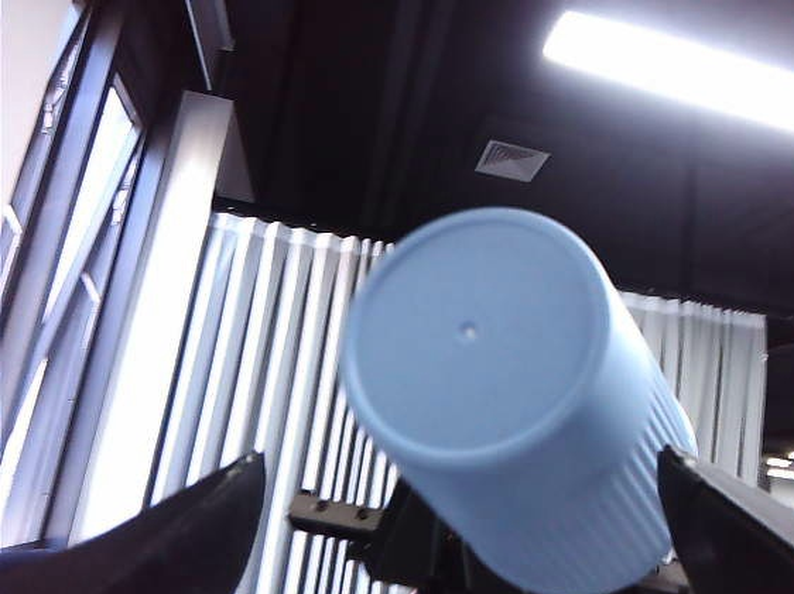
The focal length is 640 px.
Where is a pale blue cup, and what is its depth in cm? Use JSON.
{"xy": [503, 377], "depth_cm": 14.9}
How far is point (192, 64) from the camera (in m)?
2.89
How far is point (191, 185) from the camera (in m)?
2.79
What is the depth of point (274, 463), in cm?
295.1
